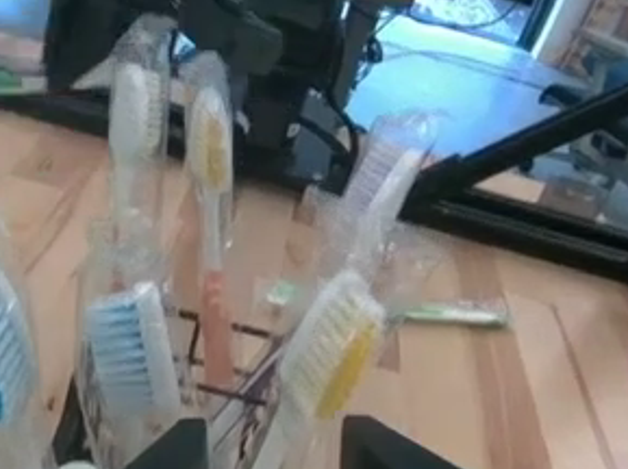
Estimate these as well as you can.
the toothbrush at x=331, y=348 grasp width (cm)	1.6
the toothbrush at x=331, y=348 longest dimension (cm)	2.9
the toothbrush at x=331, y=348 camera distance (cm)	14.1
